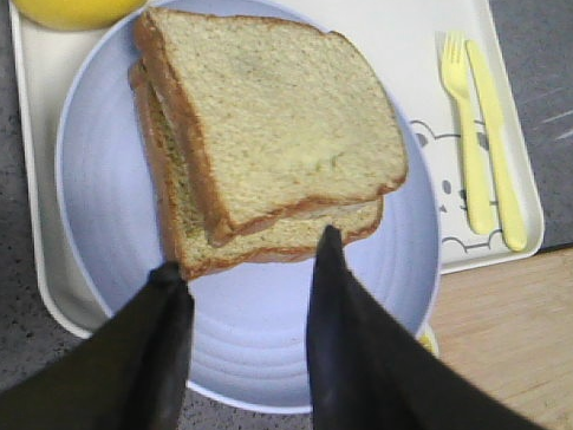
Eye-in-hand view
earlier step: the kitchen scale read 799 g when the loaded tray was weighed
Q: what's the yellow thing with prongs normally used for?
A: it's a fork, used for picking up and eating food.
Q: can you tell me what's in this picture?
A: a gripper is reaching toward a sandwich on a pale blue plate, which sits on a white tray with a small yellow fork and knife.
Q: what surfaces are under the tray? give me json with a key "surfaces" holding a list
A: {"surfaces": ["dark speckled surface", "light wood surface"]}
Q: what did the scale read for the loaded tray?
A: it read 799 g.
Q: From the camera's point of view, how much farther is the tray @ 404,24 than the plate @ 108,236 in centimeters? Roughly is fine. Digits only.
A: 18
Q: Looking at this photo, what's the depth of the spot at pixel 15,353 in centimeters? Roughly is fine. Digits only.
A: 25
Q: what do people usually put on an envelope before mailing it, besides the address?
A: a postage stamp
